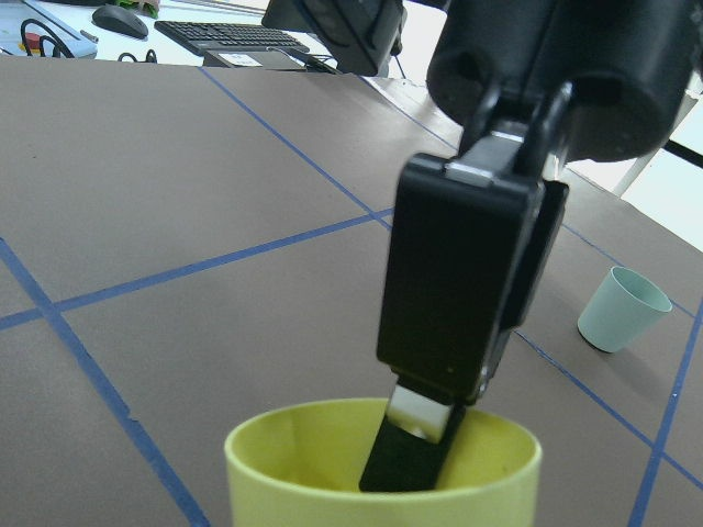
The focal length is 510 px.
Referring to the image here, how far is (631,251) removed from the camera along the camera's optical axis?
923 millimetres

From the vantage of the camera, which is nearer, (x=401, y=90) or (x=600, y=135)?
(x=600, y=135)

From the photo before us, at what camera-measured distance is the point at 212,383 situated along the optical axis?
36.4cm

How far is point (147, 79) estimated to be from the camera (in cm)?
69.7

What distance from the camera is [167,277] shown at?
16.81 inches

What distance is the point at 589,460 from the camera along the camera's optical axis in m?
0.455

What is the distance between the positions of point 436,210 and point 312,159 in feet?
1.982

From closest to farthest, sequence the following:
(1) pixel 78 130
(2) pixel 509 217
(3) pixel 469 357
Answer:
(2) pixel 509 217, (3) pixel 469 357, (1) pixel 78 130

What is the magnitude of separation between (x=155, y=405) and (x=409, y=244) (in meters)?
0.267

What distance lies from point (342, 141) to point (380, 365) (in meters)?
0.454

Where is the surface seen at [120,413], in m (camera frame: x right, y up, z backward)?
(-0.145, -0.093, -0.320)

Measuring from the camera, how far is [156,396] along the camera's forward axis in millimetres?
339

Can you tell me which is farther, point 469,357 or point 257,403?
point 257,403

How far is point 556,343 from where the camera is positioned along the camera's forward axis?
0.587m

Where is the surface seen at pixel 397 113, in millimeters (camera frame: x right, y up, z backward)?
(90, 300, -1006)

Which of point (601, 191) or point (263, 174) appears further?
point (601, 191)

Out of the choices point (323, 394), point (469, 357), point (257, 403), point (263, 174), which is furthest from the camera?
point (263, 174)

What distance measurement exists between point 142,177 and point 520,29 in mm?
464

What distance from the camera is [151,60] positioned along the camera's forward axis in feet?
2.677

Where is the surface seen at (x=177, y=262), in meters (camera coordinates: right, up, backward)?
(-0.152, 0.002, -0.445)

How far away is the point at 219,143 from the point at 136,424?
0.408 m

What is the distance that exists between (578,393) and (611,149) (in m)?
0.438

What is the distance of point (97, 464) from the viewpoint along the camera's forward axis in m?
0.290
